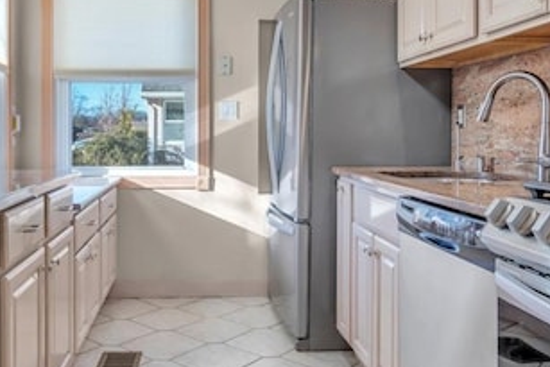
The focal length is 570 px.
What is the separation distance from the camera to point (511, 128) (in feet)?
8.01

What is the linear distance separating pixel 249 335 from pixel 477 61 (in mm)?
1763

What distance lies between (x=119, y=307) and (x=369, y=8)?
2.25 meters

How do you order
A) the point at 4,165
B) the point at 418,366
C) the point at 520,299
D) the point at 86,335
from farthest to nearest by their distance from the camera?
1. the point at 4,165
2. the point at 86,335
3. the point at 418,366
4. the point at 520,299

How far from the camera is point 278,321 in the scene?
325 cm

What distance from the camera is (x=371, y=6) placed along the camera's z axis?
2.77 meters

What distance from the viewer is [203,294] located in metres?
3.69

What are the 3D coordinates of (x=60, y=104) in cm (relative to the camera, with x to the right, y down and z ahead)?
(-136, -50, 350)

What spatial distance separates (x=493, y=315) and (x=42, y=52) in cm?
300

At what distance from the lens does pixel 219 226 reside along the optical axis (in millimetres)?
3679

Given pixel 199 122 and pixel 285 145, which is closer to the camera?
pixel 285 145

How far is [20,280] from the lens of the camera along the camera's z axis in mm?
1632

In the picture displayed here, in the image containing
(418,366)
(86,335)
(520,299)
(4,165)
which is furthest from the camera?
(4,165)

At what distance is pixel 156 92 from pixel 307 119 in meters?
1.30

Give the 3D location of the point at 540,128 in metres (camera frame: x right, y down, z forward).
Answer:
(0.99, -0.22, 2.22)

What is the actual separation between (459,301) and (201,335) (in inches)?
70.8

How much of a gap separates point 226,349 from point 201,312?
59cm

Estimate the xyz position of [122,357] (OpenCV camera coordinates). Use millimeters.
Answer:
(-720, 810, 2723)

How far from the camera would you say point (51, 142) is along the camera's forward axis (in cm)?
345

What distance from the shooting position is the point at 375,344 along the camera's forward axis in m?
2.29

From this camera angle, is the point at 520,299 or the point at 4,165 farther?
the point at 4,165

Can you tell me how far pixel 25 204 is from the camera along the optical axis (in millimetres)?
1664

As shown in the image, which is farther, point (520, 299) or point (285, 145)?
point (285, 145)
